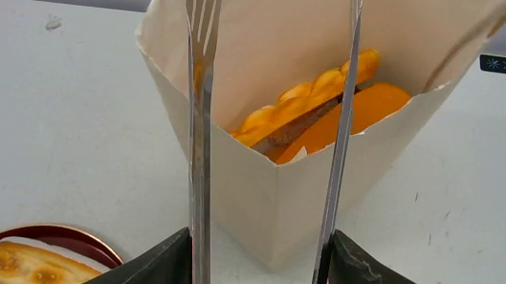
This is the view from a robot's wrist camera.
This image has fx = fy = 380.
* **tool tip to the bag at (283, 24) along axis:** 273 mm.
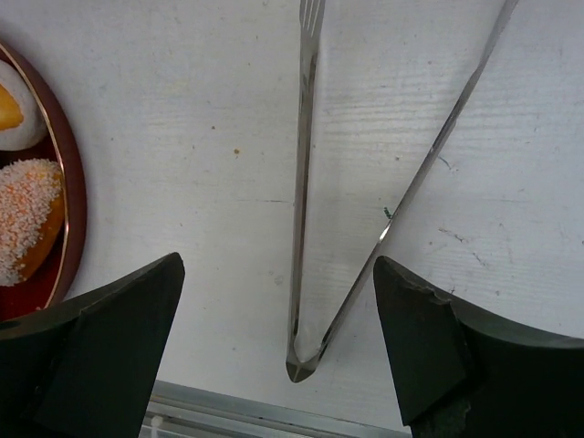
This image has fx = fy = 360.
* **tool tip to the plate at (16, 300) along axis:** 66 mm.
